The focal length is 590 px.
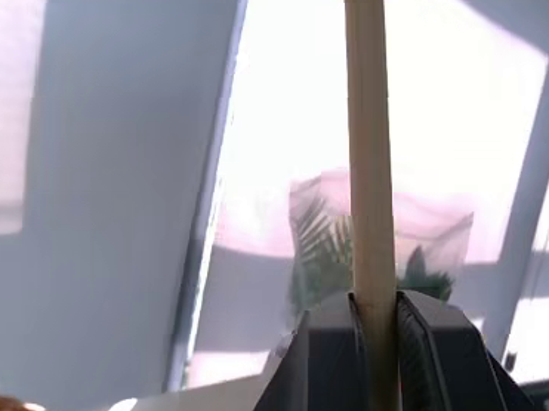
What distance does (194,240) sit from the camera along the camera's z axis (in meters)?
1.072

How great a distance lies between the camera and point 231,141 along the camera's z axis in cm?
107.2

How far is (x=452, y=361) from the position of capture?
68 millimetres

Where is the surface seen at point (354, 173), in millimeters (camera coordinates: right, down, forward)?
(13, -5, 95)

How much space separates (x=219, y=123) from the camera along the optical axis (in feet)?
3.450

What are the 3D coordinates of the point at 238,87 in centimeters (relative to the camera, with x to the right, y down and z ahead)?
(-6.1, -20.6, 106.3)

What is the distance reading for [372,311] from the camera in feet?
0.302

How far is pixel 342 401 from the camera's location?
6.4cm

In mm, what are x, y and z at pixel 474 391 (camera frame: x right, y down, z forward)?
(23, 21, 64)

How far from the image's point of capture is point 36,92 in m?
0.866

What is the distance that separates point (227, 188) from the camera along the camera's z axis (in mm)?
1085

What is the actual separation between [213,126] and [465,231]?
52.4cm

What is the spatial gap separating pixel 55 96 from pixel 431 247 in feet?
1.892

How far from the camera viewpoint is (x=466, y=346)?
0.233 feet
